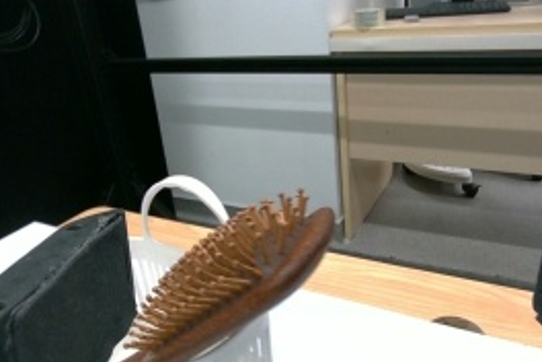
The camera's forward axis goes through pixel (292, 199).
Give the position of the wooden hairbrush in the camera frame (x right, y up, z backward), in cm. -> (-2.0, -2.9, -19.4)
